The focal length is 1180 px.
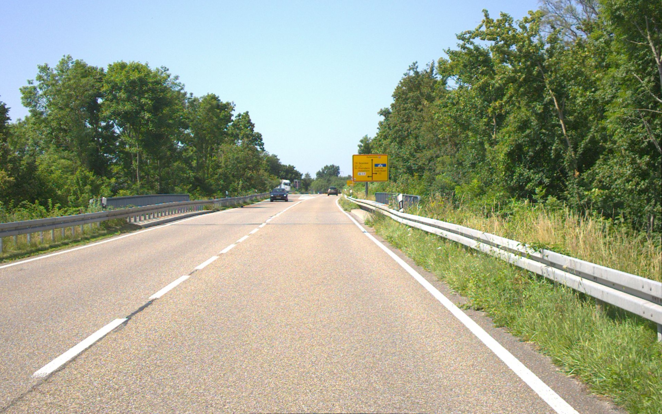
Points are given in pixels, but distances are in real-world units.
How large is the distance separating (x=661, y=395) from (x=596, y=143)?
2798 cm

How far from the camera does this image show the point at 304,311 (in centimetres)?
1414

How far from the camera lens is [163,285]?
58.3ft

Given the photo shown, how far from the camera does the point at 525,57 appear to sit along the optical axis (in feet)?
117

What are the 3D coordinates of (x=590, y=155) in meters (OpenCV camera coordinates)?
(7.71, -1.38, 34.77)

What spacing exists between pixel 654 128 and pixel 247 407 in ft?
70.4

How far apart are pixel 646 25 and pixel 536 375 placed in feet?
54.7

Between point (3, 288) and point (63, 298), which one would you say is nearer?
point (63, 298)

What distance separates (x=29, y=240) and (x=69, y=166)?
49818 millimetres

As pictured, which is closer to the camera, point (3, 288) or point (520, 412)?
point (520, 412)

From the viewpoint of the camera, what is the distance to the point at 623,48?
89.7 ft

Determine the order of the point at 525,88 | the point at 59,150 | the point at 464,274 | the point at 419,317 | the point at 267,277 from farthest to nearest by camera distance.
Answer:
the point at 59,150
the point at 525,88
the point at 267,277
the point at 464,274
the point at 419,317

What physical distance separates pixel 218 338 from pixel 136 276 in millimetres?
8147

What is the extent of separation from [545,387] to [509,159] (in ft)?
105

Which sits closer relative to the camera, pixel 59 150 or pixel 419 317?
pixel 419 317

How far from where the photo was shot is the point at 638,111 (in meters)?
25.4

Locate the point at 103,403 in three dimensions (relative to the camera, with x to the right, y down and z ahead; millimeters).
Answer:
(-1568, 1390, 8229)

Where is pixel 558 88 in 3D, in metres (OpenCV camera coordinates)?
(6.92, -3.42, 35.63)

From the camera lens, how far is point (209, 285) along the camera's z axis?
58.2ft

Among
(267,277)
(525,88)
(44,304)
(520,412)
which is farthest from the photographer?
(525,88)

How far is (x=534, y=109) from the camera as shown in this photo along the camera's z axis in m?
39.2

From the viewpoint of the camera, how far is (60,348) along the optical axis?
1089 centimetres

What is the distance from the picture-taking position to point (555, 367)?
981cm
